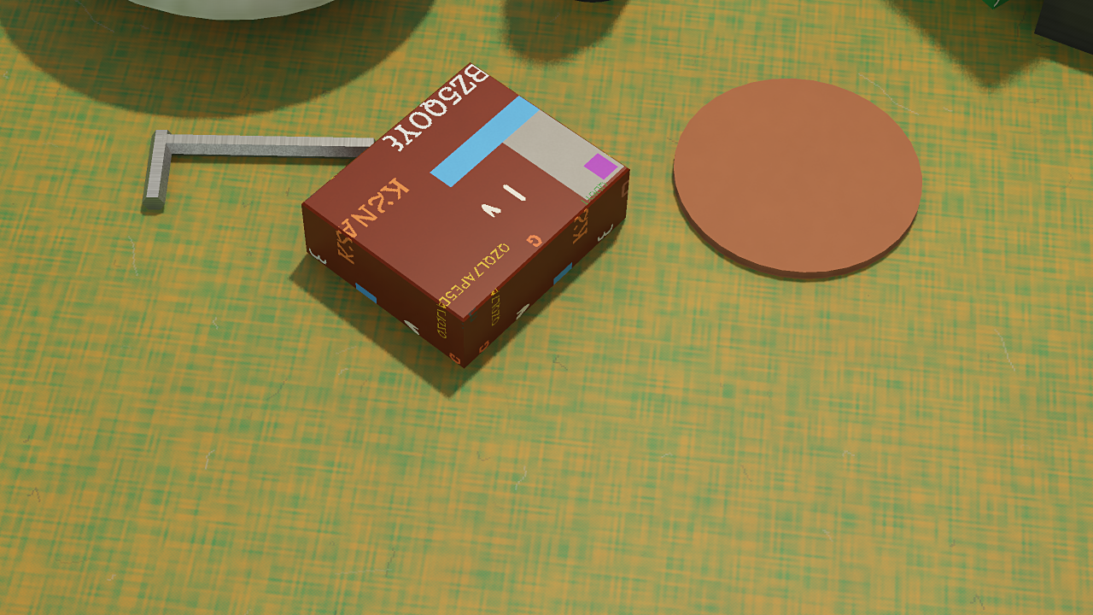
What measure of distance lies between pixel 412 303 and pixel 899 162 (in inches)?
7.49

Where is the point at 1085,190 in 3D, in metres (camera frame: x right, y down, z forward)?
(0.196, -0.042, 0.774)

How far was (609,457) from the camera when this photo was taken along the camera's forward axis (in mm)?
704

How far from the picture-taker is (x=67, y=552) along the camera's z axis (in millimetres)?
679

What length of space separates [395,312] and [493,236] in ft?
0.144

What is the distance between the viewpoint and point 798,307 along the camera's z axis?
2.431ft

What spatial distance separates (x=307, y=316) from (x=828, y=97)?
8.36 inches

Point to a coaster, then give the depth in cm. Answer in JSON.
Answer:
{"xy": [797, 178], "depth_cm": 76.9}

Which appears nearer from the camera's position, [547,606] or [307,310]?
[547,606]

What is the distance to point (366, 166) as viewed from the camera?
2.414 feet

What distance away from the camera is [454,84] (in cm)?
75.8

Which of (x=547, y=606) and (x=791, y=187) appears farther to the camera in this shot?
(x=791, y=187)

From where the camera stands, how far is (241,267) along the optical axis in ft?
2.445

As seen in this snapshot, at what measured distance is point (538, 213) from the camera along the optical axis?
2.380ft

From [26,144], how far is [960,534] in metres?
0.360

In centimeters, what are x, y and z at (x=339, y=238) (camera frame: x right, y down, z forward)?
(-7.0, -2.3, 72.4)

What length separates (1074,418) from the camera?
28.23 inches
